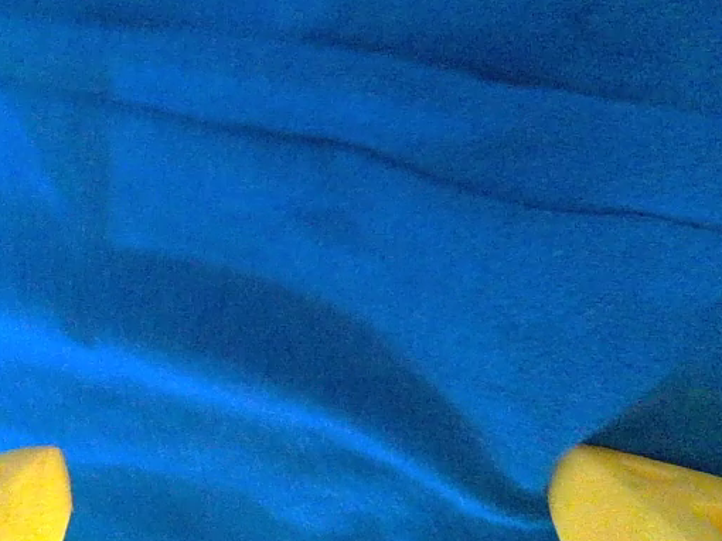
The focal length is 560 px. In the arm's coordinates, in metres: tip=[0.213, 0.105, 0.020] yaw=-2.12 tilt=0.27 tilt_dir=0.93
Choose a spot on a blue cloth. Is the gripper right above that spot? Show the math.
Blue cloth: at (313, 228)
Spot straight below the gripper: (312, 468)
Gap right in the image: about -0.001 m
Gap up in the image: about 0.043 m
Image right, in the arm's axes = (cos(yaw), sin(yaw)) = (cos(-2.12), sin(-2.12)) = (-0.522, -0.853)
Image up, in the arm's axes = (-sin(yaw), cos(yaw)) = (0.853, -0.522)
Move = gap right * image right + gap up * image up = -0.001 * (-0.522, -0.853) + 0.043 * (0.853, -0.522) = (0.037, -0.022) m
Target = tip + move = (0.213, 0.105) + (0.037, -0.022) = (0.250, 0.083) m
Distance to move = sqrt(0.037^2 + (-0.022)^2) = 0.043 m
Lined up (within 0.02 m)? 0.043 >= 0.02, so no
